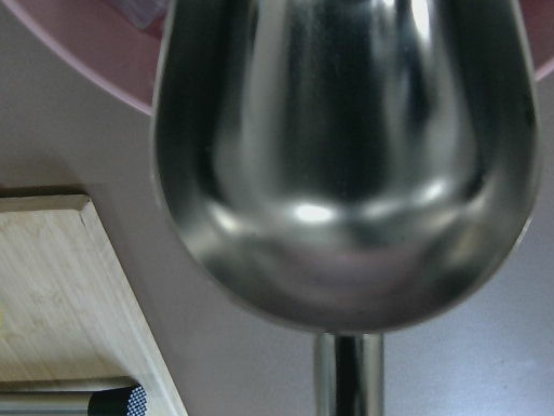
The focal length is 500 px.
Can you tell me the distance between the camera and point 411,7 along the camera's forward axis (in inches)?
3.86

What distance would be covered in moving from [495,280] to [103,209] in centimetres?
25.4

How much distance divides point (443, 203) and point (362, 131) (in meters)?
0.026

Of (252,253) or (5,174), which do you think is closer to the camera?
(252,253)

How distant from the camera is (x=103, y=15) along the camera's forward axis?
16.1cm

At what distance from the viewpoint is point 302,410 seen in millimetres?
428

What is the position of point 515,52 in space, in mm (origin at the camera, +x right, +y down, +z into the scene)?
(56, -37, 116)

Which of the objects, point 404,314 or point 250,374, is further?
point 250,374

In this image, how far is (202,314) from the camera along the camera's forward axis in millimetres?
364

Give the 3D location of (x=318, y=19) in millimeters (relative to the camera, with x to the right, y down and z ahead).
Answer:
(8, -36, 98)

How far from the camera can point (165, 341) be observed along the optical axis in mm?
386

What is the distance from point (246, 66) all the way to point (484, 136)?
0.055m

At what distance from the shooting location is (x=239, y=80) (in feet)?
0.346

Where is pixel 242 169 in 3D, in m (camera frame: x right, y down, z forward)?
(-0.007, -0.008, 0.109)

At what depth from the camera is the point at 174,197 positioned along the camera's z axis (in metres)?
0.121

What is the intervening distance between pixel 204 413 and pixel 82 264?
20.0 centimetres

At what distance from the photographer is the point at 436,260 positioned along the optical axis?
112mm

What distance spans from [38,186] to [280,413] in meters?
0.273

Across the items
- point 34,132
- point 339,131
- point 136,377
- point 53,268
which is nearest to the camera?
point 339,131

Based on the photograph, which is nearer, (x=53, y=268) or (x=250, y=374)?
(x=53, y=268)

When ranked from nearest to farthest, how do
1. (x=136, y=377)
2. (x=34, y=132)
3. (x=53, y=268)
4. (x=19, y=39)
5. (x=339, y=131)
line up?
(x=339, y=131), (x=19, y=39), (x=34, y=132), (x=53, y=268), (x=136, y=377)

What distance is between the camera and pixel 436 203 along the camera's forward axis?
11.0 centimetres
